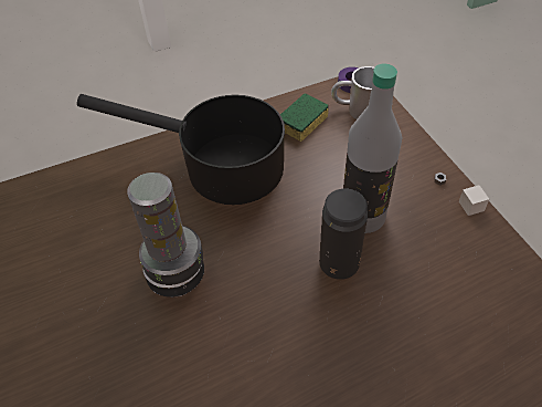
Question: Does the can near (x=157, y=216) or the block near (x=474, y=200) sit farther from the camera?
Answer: the block

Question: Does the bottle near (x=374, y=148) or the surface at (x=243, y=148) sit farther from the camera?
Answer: the surface at (x=243, y=148)

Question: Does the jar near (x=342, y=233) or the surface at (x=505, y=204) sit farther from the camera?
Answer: the surface at (x=505, y=204)

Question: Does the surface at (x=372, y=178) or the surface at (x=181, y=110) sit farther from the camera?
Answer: the surface at (x=181, y=110)

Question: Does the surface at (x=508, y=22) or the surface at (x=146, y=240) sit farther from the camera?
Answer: the surface at (x=508, y=22)

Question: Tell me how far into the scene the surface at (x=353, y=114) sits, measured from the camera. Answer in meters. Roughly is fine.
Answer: about 1.07 metres

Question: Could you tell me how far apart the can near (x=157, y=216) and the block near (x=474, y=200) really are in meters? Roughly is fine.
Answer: about 0.51 metres

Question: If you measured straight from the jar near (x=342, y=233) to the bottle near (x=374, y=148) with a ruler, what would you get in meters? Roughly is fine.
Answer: about 0.12 metres

